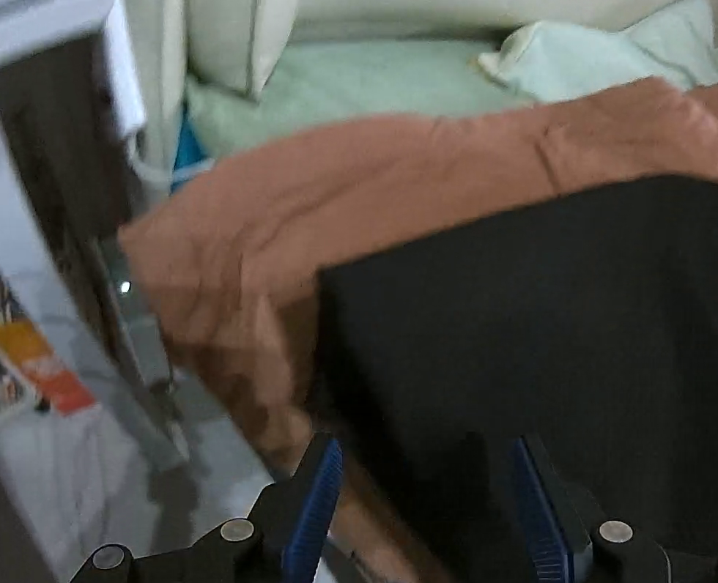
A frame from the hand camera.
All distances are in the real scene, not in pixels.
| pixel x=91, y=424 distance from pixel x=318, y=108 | 555 mm |
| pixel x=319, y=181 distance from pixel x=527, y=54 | 351 mm |
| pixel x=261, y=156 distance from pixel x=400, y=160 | 93 mm |
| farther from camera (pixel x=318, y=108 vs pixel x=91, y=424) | pixel x=91, y=424 |
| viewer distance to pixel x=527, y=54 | 436 mm |
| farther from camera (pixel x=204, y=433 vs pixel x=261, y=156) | pixel x=204, y=433 |
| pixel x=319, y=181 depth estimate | 246 mm |
